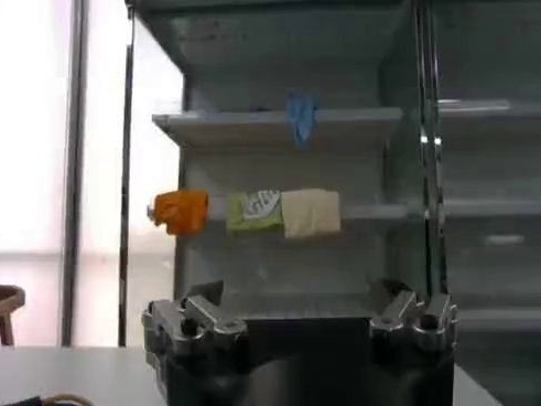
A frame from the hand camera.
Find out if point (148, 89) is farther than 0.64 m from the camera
Yes.
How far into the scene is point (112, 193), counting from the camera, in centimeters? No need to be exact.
~197 cm.
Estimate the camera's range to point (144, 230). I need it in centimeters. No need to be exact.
~131 cm.
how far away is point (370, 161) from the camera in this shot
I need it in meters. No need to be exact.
~1.58 m.
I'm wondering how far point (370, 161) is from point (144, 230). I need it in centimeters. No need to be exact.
~96 cm.
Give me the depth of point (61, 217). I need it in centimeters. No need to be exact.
~202 cm.
